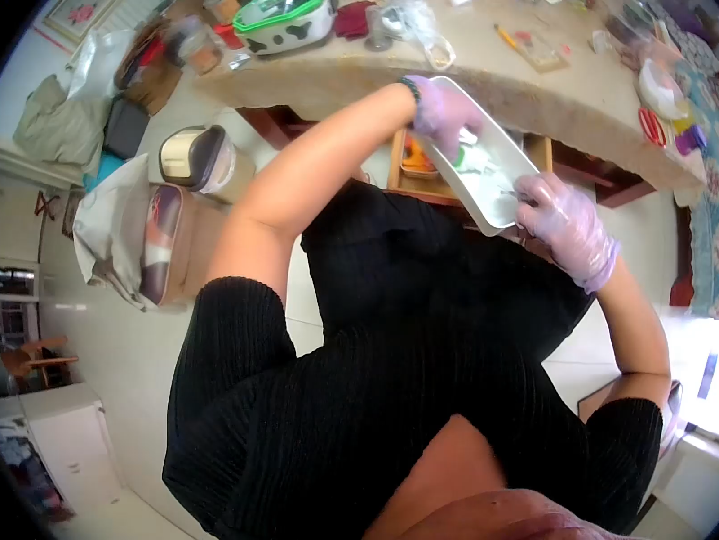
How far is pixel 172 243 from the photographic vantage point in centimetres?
63.1

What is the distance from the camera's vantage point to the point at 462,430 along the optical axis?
0.176 meters

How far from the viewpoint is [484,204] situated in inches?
13.48

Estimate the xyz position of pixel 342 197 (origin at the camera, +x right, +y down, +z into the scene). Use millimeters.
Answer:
(-27, -111, 416)

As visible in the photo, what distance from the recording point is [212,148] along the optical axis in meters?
0.698

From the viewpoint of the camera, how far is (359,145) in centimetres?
24.2

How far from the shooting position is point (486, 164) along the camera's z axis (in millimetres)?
333

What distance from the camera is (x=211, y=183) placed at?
72.9cm

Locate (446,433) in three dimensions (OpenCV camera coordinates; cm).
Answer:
(6.2, 12.2, 17.2)

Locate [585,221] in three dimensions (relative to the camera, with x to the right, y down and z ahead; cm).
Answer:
(22.6, -4.8, 20.7)

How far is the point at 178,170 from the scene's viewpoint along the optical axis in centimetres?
66.2

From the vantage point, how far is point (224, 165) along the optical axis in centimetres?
75.5
